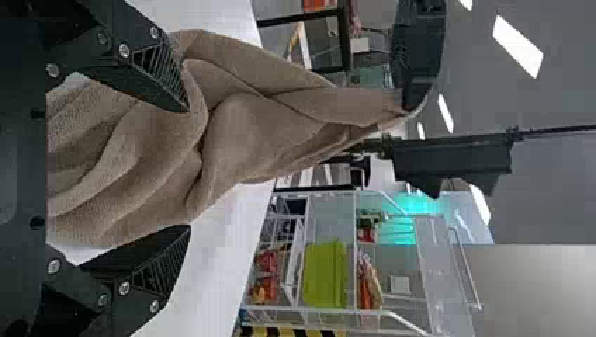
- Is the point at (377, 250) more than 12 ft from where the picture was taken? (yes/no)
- no
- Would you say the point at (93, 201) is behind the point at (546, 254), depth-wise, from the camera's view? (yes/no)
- no
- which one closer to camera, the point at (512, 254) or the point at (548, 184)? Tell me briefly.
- It's the point at (512, 254).
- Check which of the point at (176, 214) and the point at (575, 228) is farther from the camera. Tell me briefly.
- The farther one is the point at (575, 228).
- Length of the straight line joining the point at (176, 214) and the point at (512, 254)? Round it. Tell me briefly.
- Around 8 ft.
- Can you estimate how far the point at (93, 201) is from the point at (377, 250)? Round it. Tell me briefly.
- Straight line: 7 ft.
